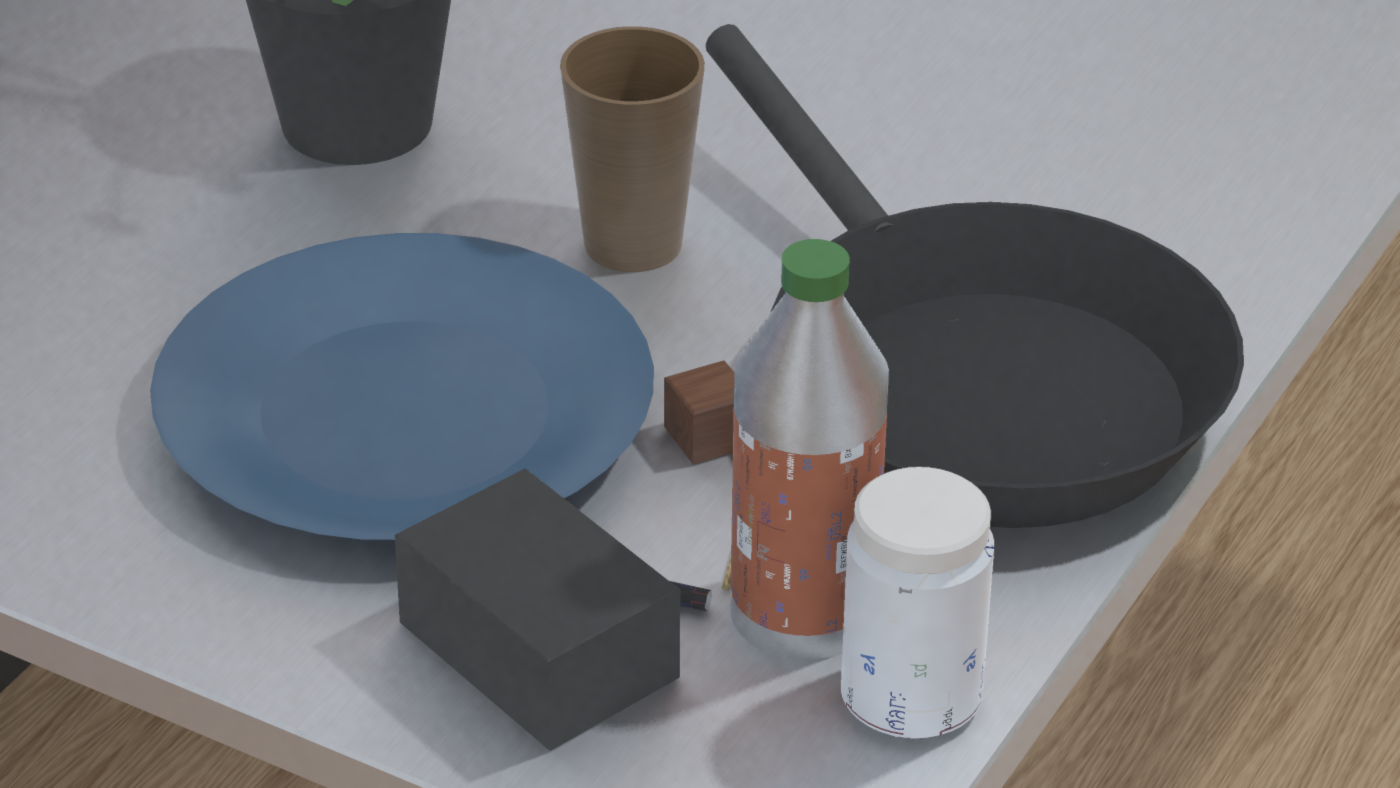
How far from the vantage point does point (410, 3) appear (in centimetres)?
192.7

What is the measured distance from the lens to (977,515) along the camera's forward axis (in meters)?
1.580

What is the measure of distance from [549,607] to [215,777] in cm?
98.4

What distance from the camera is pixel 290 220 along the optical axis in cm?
195.5

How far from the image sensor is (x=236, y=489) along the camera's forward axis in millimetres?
1742

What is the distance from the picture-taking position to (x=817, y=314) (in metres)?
1.579

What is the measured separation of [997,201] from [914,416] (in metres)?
0.206

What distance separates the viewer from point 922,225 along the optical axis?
188.9cm

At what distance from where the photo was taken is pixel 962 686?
1.616 meters

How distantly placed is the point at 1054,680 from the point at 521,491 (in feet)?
0.872

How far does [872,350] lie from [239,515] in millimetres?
349

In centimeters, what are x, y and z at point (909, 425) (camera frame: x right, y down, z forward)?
(10.6, 1.6, 181.0)

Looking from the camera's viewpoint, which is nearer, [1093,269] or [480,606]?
[480,606]

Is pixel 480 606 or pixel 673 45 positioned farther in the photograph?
pixel 673 45

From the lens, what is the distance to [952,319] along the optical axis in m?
1.881

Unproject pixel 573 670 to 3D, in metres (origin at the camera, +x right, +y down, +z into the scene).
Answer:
(-0.057, 0.124, 1.606)

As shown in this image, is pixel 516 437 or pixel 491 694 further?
pixel 516 437

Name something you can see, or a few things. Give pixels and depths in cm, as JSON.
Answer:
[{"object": "cup", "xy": [632, 141], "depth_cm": 185.7}, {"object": "block", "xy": [701, 411], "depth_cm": 177.1}]
